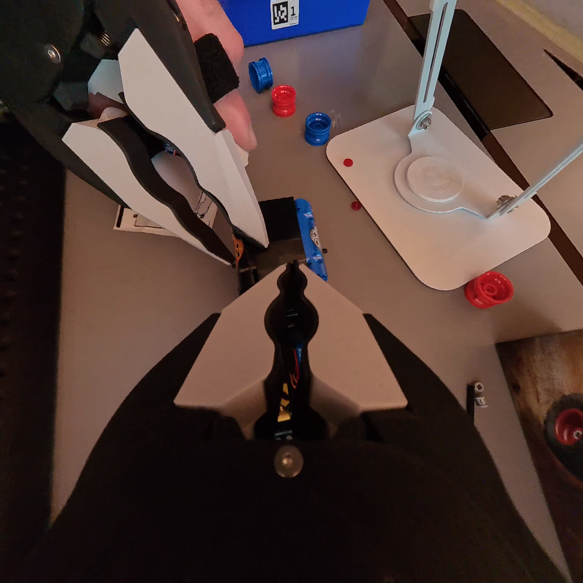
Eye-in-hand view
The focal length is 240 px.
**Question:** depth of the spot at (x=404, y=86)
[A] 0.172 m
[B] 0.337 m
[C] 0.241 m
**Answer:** B

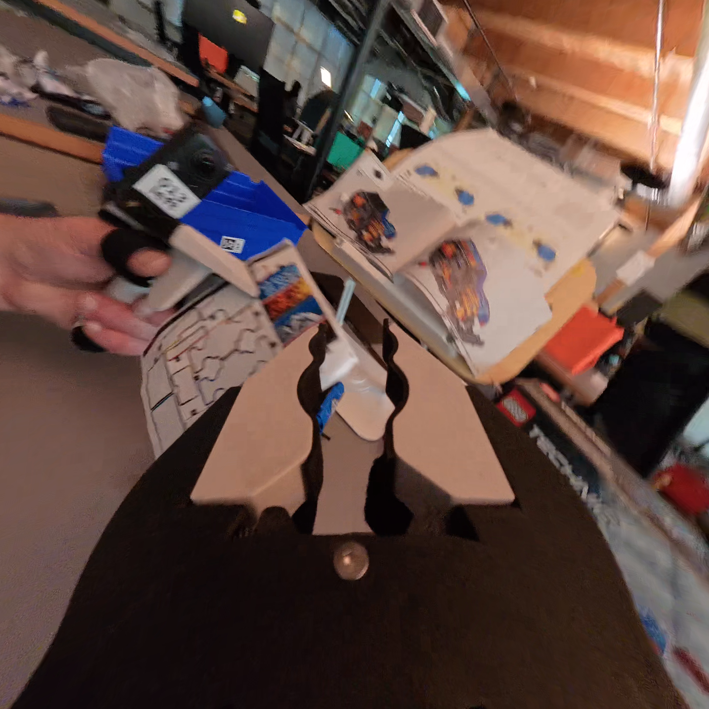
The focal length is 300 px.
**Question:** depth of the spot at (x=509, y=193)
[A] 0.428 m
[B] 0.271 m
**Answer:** A

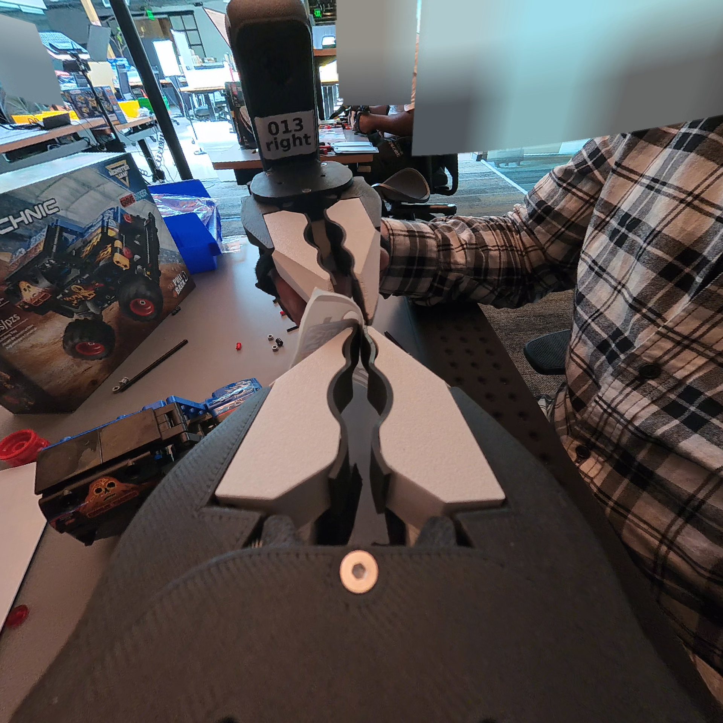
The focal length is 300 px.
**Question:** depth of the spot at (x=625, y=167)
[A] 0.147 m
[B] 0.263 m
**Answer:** B

